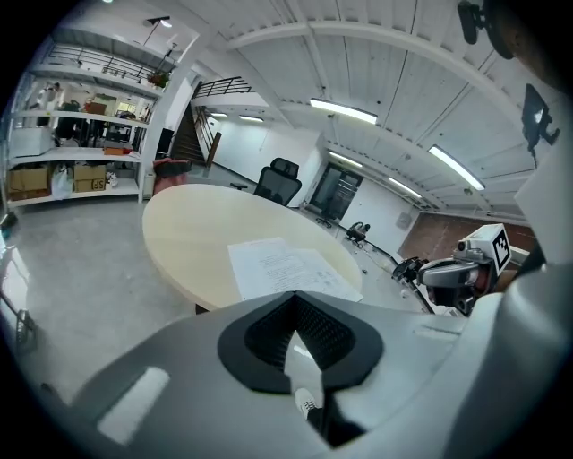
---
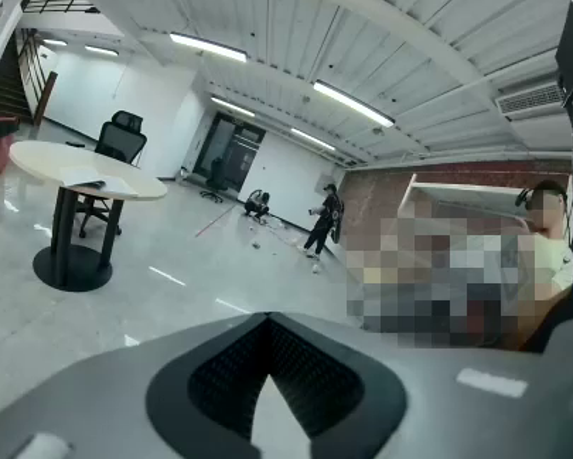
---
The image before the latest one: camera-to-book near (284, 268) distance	0.32 m
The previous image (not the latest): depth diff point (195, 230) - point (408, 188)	-2.98 m
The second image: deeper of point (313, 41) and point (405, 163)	Point (405, 163)
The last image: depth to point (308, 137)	5.05 m
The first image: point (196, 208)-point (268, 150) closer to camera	Point (196, 208)
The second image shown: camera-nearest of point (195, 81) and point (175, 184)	Point (195, 81)
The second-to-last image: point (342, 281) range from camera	0.42 m
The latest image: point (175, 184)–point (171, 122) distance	1.65 m
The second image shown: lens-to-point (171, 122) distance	4.02 m
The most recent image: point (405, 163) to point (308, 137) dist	2.34 m
